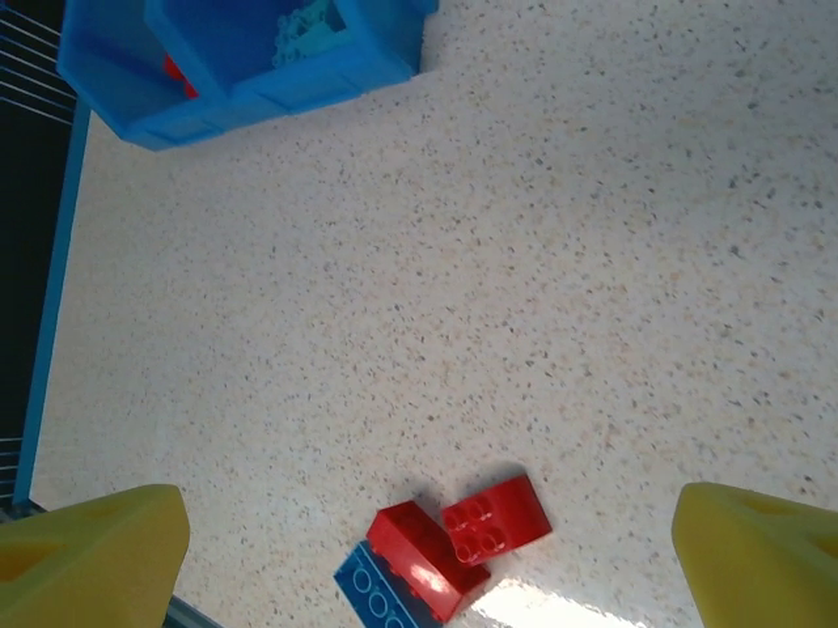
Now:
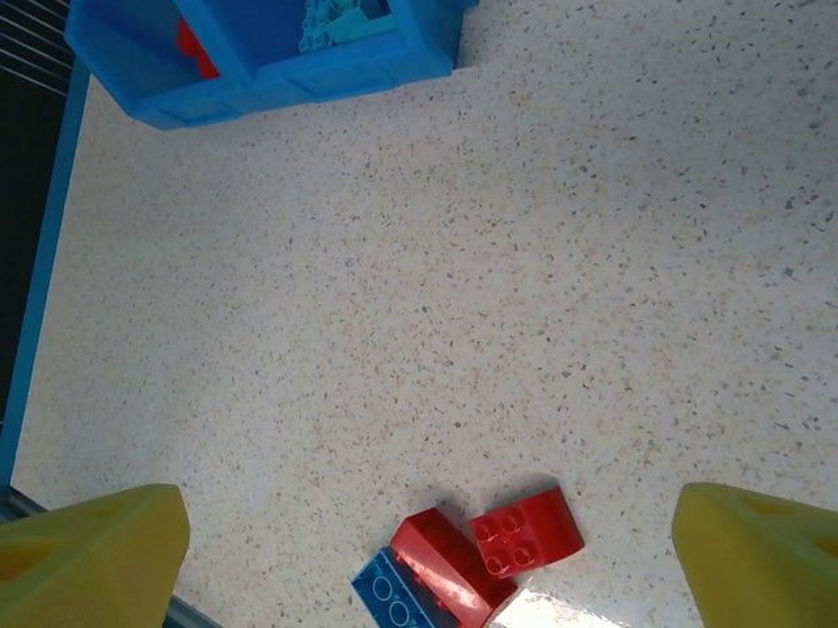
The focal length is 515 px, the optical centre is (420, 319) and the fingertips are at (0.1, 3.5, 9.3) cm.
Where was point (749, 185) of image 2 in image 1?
[694, 167]
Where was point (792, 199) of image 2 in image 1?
[735, 178]
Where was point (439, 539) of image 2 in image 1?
[413, 529]
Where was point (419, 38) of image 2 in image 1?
[373, 46]
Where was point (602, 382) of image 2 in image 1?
[564, 369]
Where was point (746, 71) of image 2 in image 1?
[687, 56]
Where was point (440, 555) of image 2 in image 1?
[412, 545]
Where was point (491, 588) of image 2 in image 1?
[464, 576]
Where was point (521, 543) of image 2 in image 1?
[489, 530]
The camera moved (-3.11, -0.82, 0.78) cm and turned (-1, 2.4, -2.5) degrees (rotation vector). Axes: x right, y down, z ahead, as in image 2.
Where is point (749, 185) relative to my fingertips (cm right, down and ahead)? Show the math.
Match in image 1: (694, 167)
Lens distortion: small
Without the rotation = (694, 167) rotated by (1, -2.4, 2.5) degrees = (675, 172)
Disparity in x = 675 − 749 = -74 px
Pixels from centre = 675 − 420 = 255 px
Depth = (focal length × move right − pixels from centre × move ahead) ÷ disparity = (515 × (-3.11) − 255 × 0.78) ÷ (-74) = (-1601.65 − 198.9) ÷ (-74) = -1800.55 ÷ (-74) = 24.3 cm
Right of the camera ≈ 15.7 cm
Down from the camera ≈ -6.4 cm
From the fingertips = (right, down, depth) − fingertips = (15.7, -6.4, 24.3) − (0.1, 3.5, 9.3) = (15.6, -9.9, 15.0) cm
Between the fingers? no
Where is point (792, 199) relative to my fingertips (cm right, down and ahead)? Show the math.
Match in image 1: (735, 178)
Lens distortion: small
Without the rotation = (735, 178) rotated by (1, -2.4, 2.5) degrees = (713, 185)
Disparity in x = 713 − 792 = -79 px
Pixels from centre = 713 − 420 = 293 px
Depth = (focal length × move right − pixels from centre × move ahead) ÷ disparity = (515 × (-3.11) − 293 × 0.78) ÷ (-79) = (-1601.65 − 228.54) ÷ (-79) = -1830.19 ÷ (-79) = 23.2 cm
Right of the camera ≈ 17.0 cm
Down from the camera ≈ -5.5 cm
From the fingertips = (right, down, depth) − fingertips = (17.0, -5.5, 23.2) − (0.1, 3.5, 9.3) = (16.9, -9.0, 13.9) cm
Between the fingers? no
